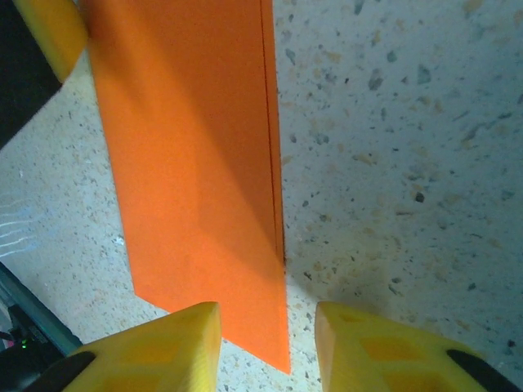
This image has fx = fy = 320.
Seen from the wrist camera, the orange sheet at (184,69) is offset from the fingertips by 2.8 cm to the left.
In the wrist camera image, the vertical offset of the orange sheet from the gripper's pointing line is 6.4 cm up.
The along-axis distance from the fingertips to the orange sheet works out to 4.6 cm.
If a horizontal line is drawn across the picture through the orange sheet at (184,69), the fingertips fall below it.
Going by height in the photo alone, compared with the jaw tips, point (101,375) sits lower.
